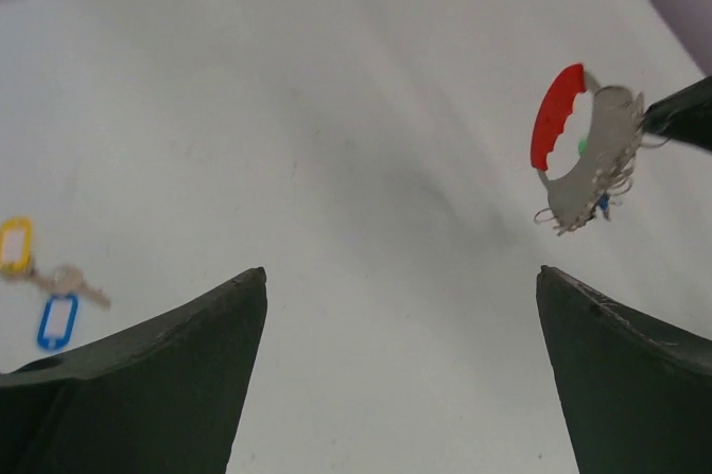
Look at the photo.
Does the gripper overshoot the yellow-tagged key with its fingertips when it advances 310 millimetres in its pointing direction?

yes

As the frame is displayed, does the blue tag sit down or up from the yellow-tagged key?

down

With the wrist camera held in place, toward which side should the blue tag be moved to centre it horizontally in the image?

right

gripper needs to line up with the yellow-tagged key. which way should it move sideways, left or right?

left

